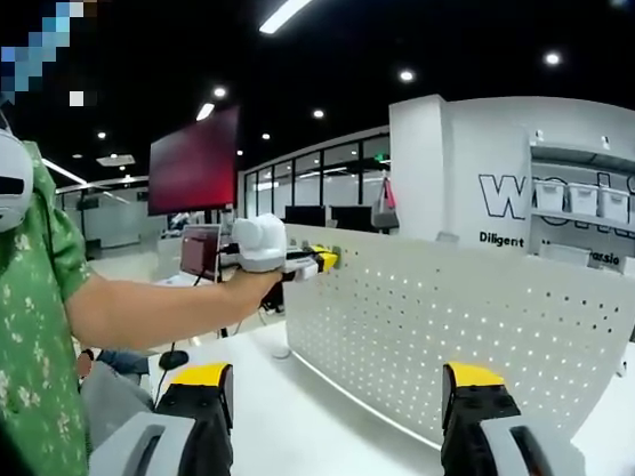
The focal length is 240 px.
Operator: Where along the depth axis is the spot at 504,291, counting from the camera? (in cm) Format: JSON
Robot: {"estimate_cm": 22}
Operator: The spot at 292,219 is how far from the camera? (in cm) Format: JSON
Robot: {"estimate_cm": 321}
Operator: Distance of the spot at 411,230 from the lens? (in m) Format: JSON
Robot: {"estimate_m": 2.61}
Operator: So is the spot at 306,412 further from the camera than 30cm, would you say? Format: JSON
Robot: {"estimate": true}
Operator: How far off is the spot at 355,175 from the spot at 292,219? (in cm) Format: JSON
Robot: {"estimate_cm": 168}
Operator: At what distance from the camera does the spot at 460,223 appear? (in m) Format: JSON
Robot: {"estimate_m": 2.37}
